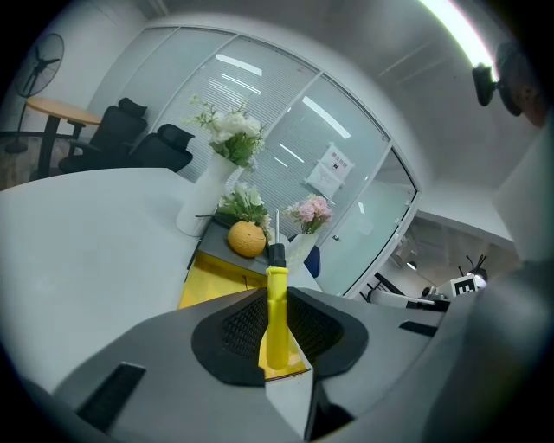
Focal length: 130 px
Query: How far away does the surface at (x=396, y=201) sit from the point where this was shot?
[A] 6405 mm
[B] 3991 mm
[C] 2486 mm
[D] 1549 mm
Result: [D] 1549 mm
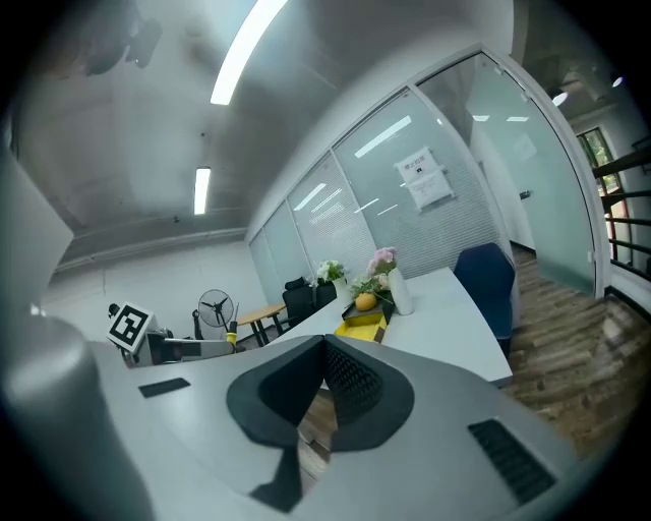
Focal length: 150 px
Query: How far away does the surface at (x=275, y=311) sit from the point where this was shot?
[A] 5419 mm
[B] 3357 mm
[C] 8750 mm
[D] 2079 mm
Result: [D] 2079 mm
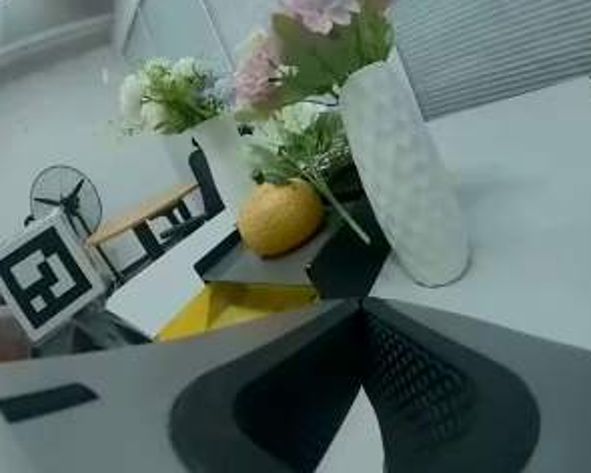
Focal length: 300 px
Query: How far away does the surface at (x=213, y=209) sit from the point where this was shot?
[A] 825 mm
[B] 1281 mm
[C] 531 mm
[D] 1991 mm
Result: [D] 1991 mm
